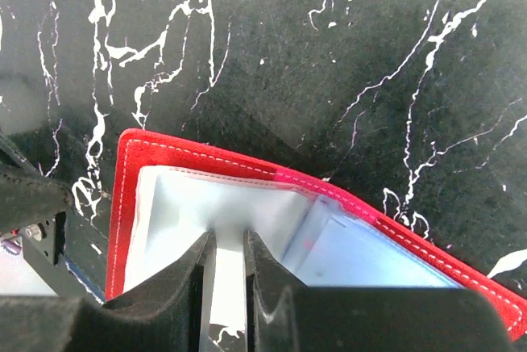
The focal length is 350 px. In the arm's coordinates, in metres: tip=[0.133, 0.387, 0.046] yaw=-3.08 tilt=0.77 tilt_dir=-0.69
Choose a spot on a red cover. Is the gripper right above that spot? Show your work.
Red cover: pixel (163, 153)
Where the gripper would land: (227, 238)
Error right in the picture ≈ -0.017 m
Error up in the picture ≈ 0.038 m
Picture right, in the arm's axes = (cos(yaw), sin(yaw)) = (cos(-3.08), sin(-3.08)) = (-0.998, -0.062)
Picture up, in the arm's axes = (-sin(yaw), cos(yaw)) = (0.062, -0.998)
Move = error right × picture right + error up × picture up = -0.017 × (-0.998, -0.062) + 0.038 × (0.062, -0.998) = (0.019, -0.037) m
New position = tip + move = (0.133, 0.387) + (0.019, -0.037) = (0.152, 0.350) m
Length of the move = √(0.019² + (-0.037)²) = 0.042 m
Lined up (within 0.02 m)? 0.042 ≥ 0.02, so no
